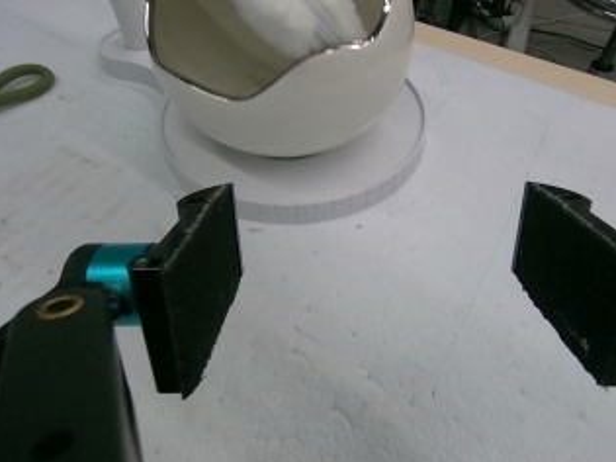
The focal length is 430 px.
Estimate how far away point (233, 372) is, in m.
0.18
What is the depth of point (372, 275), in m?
0.21
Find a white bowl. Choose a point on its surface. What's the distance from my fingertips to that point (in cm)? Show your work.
Where the fingertips would meet: pixel (377, 259), depth ≈ 11.2 cm
White bowl: pixel (282, 106), depth ≈ 18.2 cm
Ahead = object depth - fingertip depth = 18.2 - 11.2 = 7.0 cm
Right of the fingertips ≈ -3.5 cm
Down from the fingertips ≈ -6.1 cm
Straight-line distance = √(ahead² + right² + down²) = √(7.0² + (-3.5)² + (-6.1)²) = 9.9 cm
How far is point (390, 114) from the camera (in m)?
0.27
